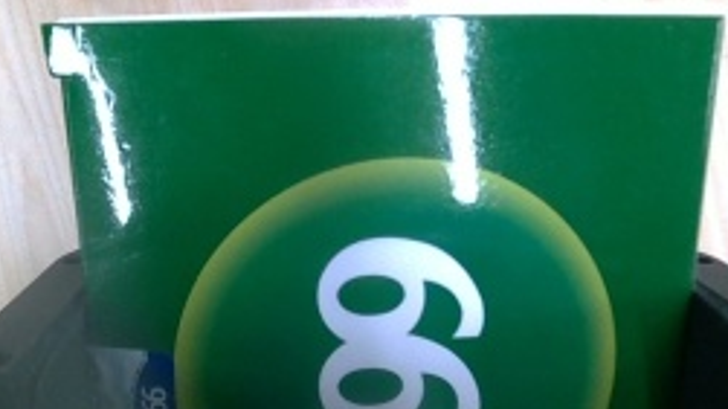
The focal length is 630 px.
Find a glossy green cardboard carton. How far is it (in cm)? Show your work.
Location: (390, 192)
Edge pixels: (88, 298), (685, 298)
Apparent size = 685 - 88 = 597 px
Actual size ~ 7.4 cm
Distance = focal length * actual size / apparent size = 630 * 7.4 / 597 = 7.8 cm
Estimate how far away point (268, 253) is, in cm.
7.5
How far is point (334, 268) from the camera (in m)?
0.075
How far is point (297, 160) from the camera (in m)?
0.073
